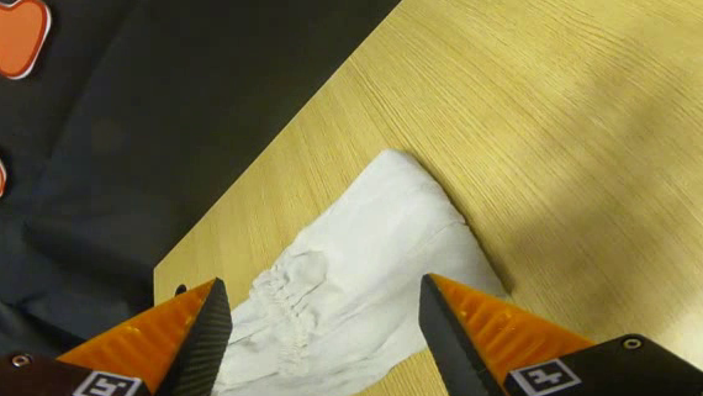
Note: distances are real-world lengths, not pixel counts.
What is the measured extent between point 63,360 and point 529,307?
0.283 meters

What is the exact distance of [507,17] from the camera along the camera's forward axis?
1.107ft

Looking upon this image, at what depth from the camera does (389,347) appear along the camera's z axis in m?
0.308

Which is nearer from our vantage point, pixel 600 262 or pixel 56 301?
pixel 600 262

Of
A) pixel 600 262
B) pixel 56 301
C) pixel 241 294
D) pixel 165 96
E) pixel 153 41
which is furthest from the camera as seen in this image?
pixel 56 301

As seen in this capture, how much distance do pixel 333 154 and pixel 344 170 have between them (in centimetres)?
3.5

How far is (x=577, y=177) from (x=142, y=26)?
0.448 metres

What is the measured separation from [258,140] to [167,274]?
399 mm

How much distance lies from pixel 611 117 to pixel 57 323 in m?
1.029

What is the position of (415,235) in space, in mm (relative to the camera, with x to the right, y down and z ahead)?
(49, 34, 305)

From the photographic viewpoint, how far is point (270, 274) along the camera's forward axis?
43.0cm

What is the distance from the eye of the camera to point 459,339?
0.108m

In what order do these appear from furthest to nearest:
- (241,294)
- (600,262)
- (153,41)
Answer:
(241,294)
(153,41)
(600,262)

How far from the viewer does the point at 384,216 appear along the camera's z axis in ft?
1.121

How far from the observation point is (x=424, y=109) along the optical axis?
39.4 cm

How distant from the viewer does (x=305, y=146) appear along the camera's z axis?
52.3 cm

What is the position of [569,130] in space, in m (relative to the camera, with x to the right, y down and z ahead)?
(0.176, -0.051, 0.277)

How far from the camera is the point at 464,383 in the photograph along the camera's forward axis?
0.098 metres

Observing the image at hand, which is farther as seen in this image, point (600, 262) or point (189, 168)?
point (189, 168)

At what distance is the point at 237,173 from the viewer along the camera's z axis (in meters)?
0.614

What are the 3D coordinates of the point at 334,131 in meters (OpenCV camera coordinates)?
(-0.021, -0.094, 0.487)

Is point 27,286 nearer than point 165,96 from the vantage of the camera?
No

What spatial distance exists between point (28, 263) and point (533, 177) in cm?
84.6
